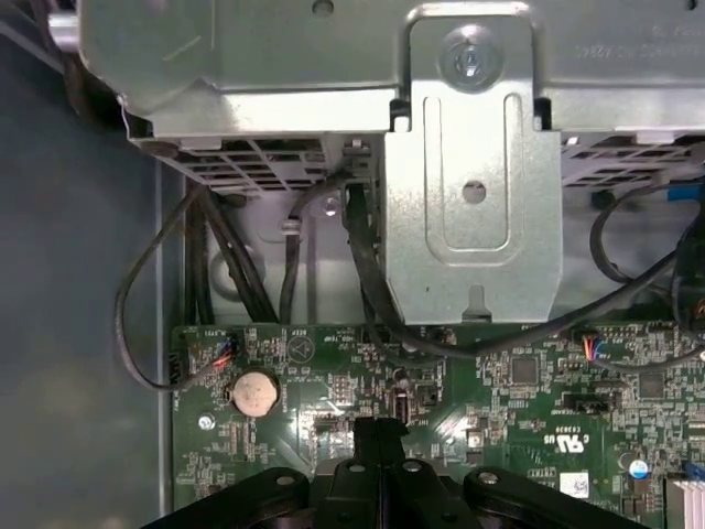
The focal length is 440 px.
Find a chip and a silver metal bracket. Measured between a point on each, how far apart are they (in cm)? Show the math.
Chip: at (524, 366), depth ≈ 19.9 cm
Silver metal bracket: at (474, 247), depth ≈ 11.9 cm
Difference in the image plane ≈ 6.8 cm
Depth difference = 19.9 − 11.9 = 8.0 cm
Total distance = √(difference in the image plane² + depth difference²) = √(6.8² + 8.0²) = 10.5 cm
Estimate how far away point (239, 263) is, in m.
0.210
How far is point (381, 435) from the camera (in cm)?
13.5
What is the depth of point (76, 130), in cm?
13.9
